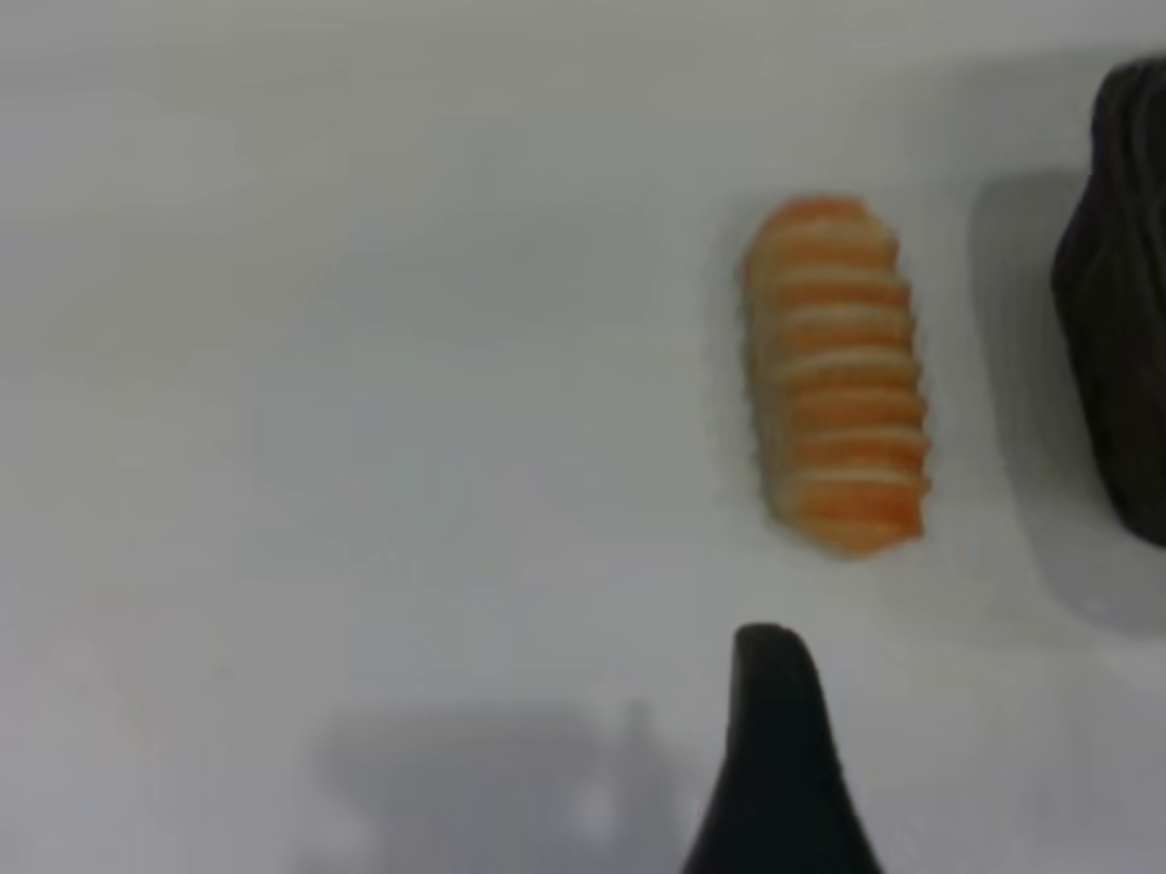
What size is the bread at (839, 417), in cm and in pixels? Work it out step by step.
True size ≈ 14.9 cm
Edges: (812, 197), (857, 554)
Size in pixels = √((857 − 812)² + (554 − 197)²) = 360 px
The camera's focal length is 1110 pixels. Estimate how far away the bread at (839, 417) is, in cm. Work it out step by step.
Depth = focal length × true size / size in pixels = 1110 × 14.9 / 360 = 45.9 cm
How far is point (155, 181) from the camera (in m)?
0.47
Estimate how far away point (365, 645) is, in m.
0.42
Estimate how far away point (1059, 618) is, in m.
0.45
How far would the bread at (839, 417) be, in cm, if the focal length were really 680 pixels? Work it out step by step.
Depth = focal length × true size / size in pixels = 680 × 14.9 / 360 = 28.1 cm
